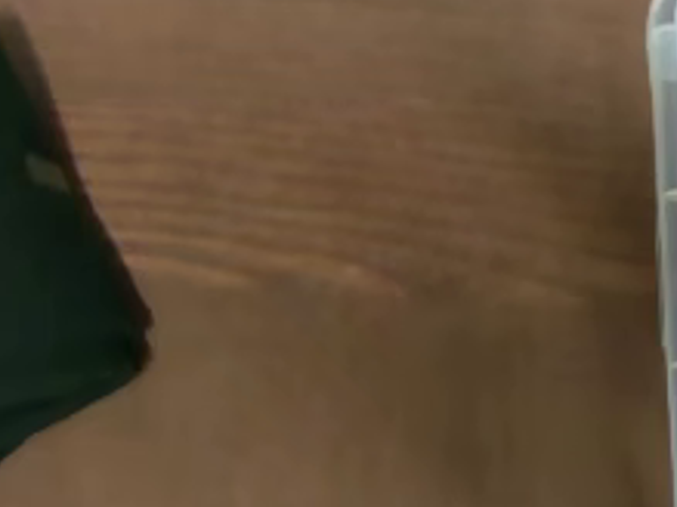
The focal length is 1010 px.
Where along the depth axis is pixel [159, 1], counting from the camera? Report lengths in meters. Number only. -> 0.490
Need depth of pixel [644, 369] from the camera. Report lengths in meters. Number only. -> 0.381
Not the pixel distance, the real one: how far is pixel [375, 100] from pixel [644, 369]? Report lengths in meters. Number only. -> 0.168
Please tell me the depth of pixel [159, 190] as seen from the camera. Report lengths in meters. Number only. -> 0.447
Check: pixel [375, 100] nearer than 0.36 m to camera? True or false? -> False.
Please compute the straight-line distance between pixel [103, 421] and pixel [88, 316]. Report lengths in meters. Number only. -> 0.042
